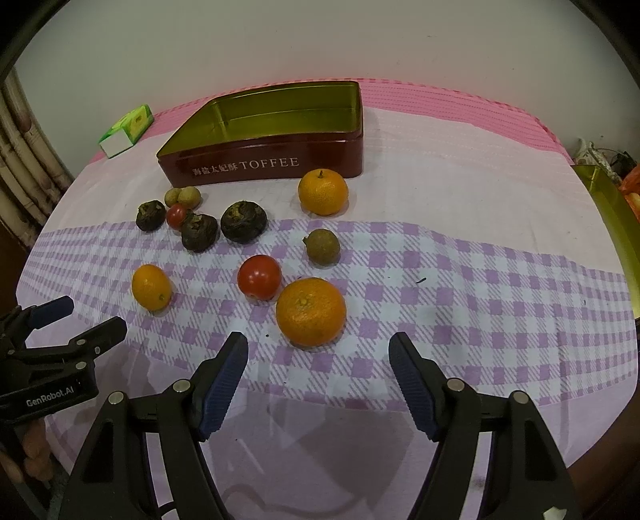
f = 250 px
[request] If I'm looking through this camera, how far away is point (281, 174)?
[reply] Its depth is about 9.1 in.
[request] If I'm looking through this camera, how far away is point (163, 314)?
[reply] Its depth is about 6.8 in.
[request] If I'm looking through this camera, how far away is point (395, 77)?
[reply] Its depth is about 14.4 in.
